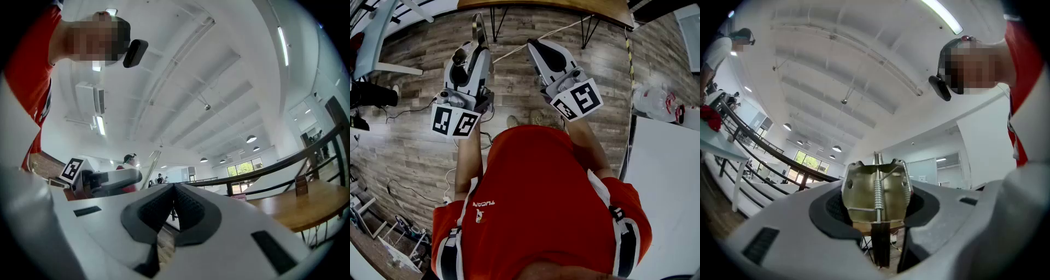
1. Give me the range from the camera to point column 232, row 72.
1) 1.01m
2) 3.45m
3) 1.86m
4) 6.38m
3)
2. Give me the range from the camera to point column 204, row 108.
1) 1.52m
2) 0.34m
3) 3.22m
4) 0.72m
3)
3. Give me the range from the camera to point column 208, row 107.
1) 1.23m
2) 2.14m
2)
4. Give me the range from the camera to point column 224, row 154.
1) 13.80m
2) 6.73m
2)
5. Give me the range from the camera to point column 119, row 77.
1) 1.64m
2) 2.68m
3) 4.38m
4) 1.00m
1)
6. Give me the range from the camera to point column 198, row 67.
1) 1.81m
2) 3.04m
1)
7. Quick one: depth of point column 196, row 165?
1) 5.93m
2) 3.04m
1)
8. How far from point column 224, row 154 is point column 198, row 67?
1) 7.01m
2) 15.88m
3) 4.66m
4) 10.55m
1)
